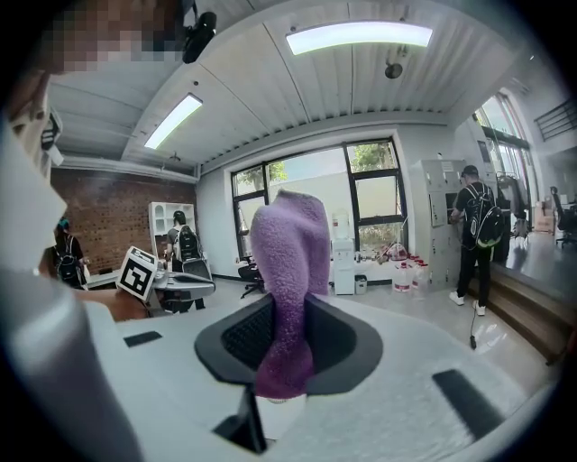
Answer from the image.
Which is farther from the spot the photo was taken from, the spot at pixel (x=233, y=120) or the spot at pixel (x=230, y=170)? Format: JSON
Answer: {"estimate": "spot at pixel (x=230, y=170)"}
Would the spot at pixel (x=169, y=184) be more than 600 centimeters from the camera in this shot? Format: JSON
Answer: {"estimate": false}
Say the depth of the spot at pixel (x=248, y=213). [cm] Format: JSON
Answer: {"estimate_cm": 320}
Does the spot at pixel (x=203, y=158) sit beyond the 200 centimeters mark from the camera? Format: JSON
Answer: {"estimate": true}
Could you estimate how far the spot at pixel (x=299, y=118) is from the camera in cm? Format: JSON
Answer: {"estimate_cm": 198}
Depth to the spot at pixel (x=376, y=248), please. [cm] Format: JSON
Answer: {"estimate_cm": 224}
How far is the spot at pixel (x=299, y=118) away from the spot at pixel (x=233, y=120) in cm? Format: JSON
Answer: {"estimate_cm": 113}
How long would a straight line from the spot at pixel (x=248, y=213) to the spot at pixel (x=169, y=184) be in cm? Format: JSON
Answer: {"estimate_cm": 221}
